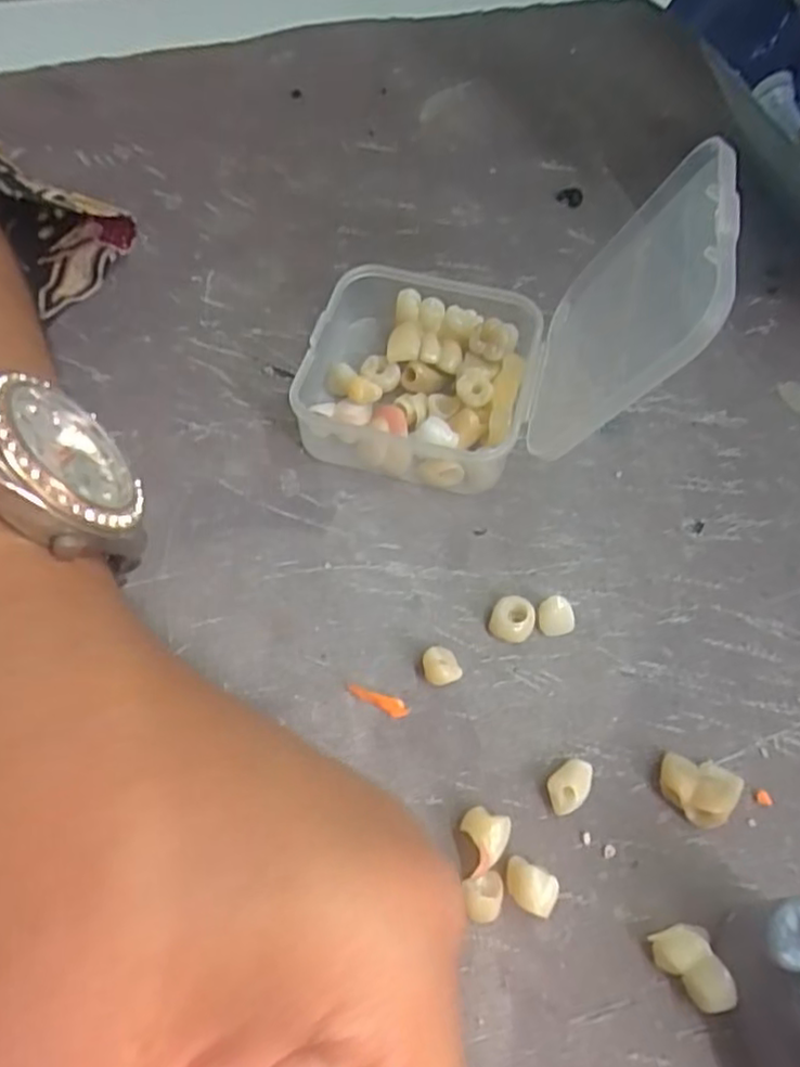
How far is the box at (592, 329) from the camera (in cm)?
16.0
